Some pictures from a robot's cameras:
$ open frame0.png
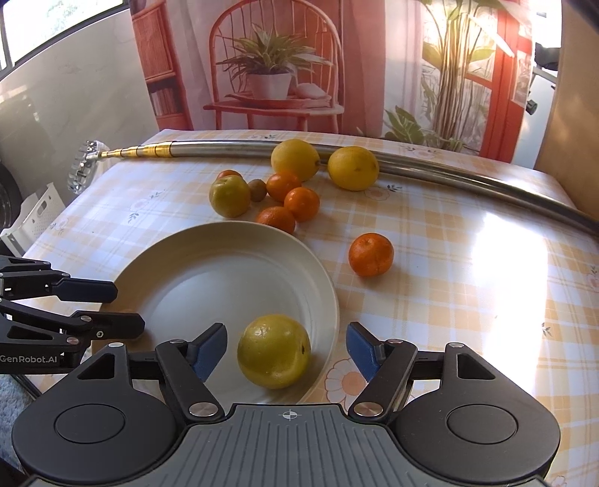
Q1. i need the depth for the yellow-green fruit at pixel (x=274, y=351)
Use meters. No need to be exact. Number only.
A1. 0.15

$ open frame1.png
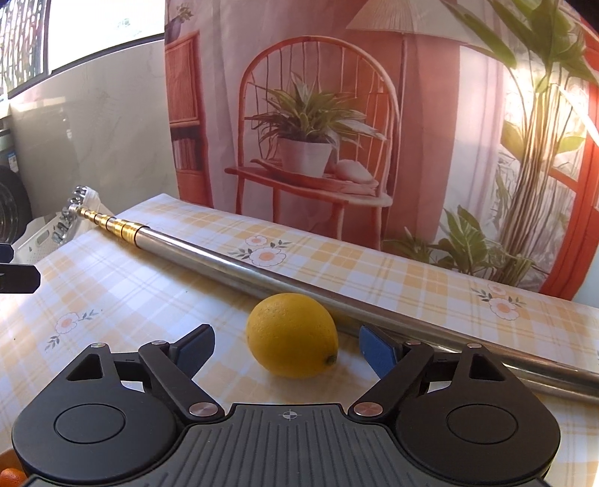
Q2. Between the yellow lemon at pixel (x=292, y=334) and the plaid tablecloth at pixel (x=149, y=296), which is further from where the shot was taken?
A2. plaid tablecloth

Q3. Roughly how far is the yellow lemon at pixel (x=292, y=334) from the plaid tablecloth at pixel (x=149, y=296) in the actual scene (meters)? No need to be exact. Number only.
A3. 0.17

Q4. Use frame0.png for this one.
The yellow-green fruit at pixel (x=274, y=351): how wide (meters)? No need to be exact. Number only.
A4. 0.04

